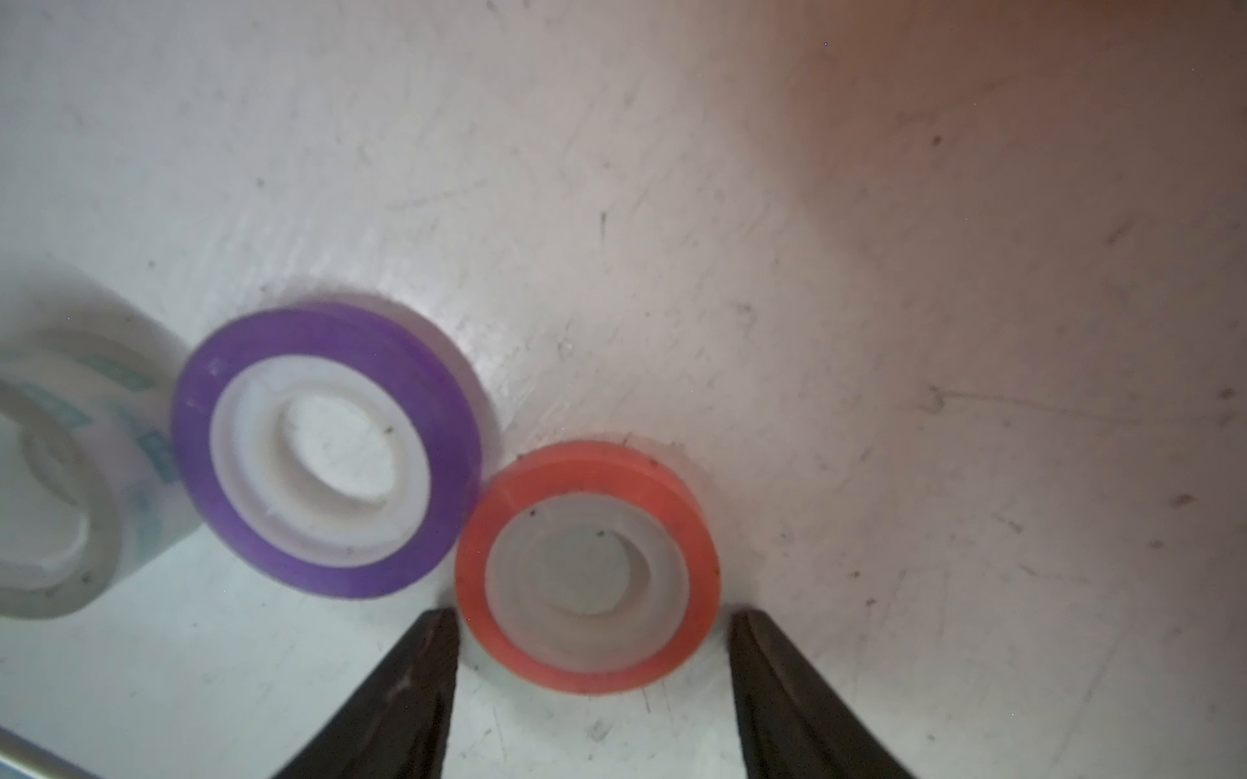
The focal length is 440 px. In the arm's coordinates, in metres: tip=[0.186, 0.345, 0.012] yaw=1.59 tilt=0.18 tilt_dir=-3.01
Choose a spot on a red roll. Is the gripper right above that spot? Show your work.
Red roll: pixel (586, 567)
Spot straight below the gripper: (609, 636)
Offset right in the picture ~ -0.006 m
Offset up in the picture ~ 0.014 m
Picture right, in the arm's axes = (cos(yaw), sin(yaw)) = (cos(1.59), sin(1.59)) = (-0.019, 1.000)
Picture up, in the arm's axes = (-sin(yaw), cos(yaw)) = (-1.000, -0.019)
Move = offset right * picture right + offset up * picture up = -0.006 * (-0.019, 1.000) + 0.014 * (-1.000, -0.019) = (-0.014, -0.006) m
Goal = tip + move = (0.186, 0.345) + (-0.014, -0.006) = (0.172, 0.339) m
Length of the move = sqrt((-0.014)**2 + (-0.006)**2) = 0.015 m
Lined up (within 0.02 m)? 0.015 < 0.02, so yes
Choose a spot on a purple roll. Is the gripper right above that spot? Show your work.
Purple roll: pixel (323, 452)
Spot straight below the gripper: (609, 636)
Offset right in the picture ~ -0.058 m
Offset up in the picture ~ 0.039 m
Picture right, in the arm's axes = (cos(yaw), sin(yaw)) = (cos(1.59), sin(1.59)) = (-0.019, 1.000)
Picture up, in the arm's axes = (-sin(yaw), cos(yaw)) = (-1.000, -0.019)
Move = offset right * picture right + offset up * picture up = -0.058 * (-0.019, 1.000) + 0.039 * (-1.000, -0.019) = (-0.038, -0.059) m
Goal = tip + move = (0.186, 0.345) + (-0.038, -0.059) = (0.148, 0.286) m
Length of the move = sqrt((-0.038)**2 + (-0.059)**2) = 0.070 m
Lined up (within 0.02 m)? 0.070 >= 0.02, so no
